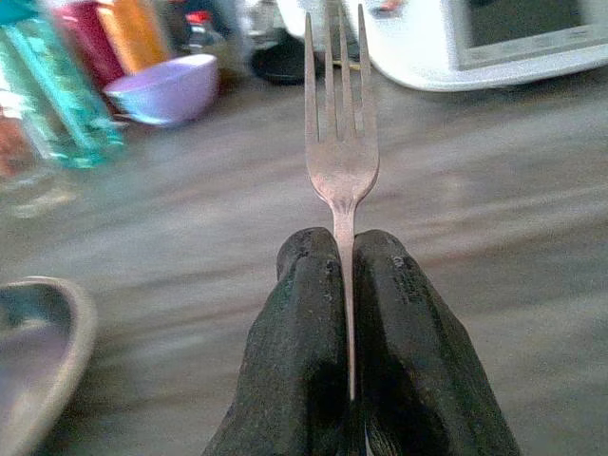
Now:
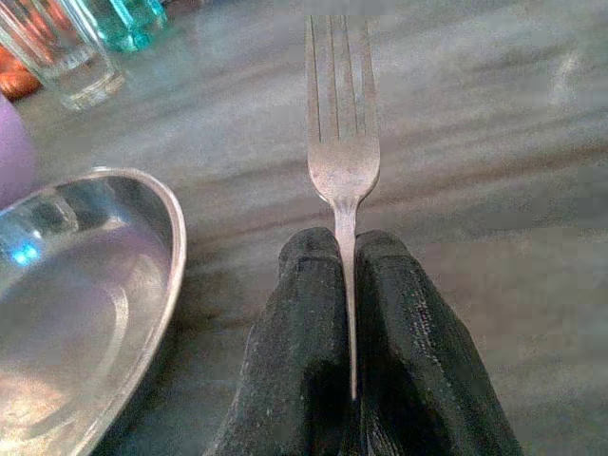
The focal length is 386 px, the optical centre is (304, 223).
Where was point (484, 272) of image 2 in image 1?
hidden
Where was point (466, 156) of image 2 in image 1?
hidden
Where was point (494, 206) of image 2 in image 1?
hidden
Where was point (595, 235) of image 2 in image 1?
hidden
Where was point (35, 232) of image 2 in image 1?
out of view
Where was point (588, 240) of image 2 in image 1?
hidden
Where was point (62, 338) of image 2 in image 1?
out of view
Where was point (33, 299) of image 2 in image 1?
out of view
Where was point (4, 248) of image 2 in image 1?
out of view
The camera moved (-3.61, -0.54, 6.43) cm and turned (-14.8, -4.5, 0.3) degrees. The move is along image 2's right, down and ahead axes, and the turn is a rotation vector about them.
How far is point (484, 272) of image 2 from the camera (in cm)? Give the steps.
In image 1: hidden, so can't triangulate
Depth ≈ 11.3 cm
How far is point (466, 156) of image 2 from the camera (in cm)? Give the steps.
In image 1: hidden, so can't triangulate
Depth ≈ 14.5 cm
